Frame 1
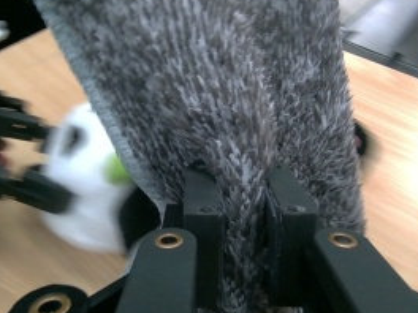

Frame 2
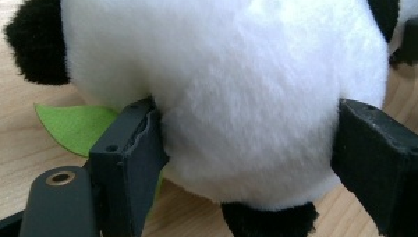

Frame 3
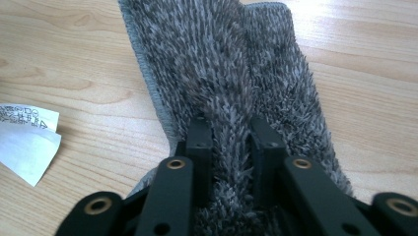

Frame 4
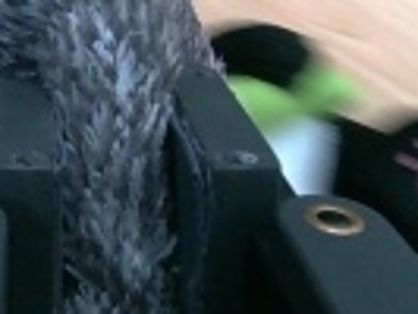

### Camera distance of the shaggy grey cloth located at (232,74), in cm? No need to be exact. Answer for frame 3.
Depth: 9 centimetres.

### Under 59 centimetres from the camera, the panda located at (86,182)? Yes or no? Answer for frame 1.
Yes

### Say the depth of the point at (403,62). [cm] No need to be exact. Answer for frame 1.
Close to 153 centimetres.

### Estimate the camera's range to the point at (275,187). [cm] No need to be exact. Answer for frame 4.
Close to 8 centimetres.

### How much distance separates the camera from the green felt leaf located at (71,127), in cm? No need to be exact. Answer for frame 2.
It's about 13 centimetres away.

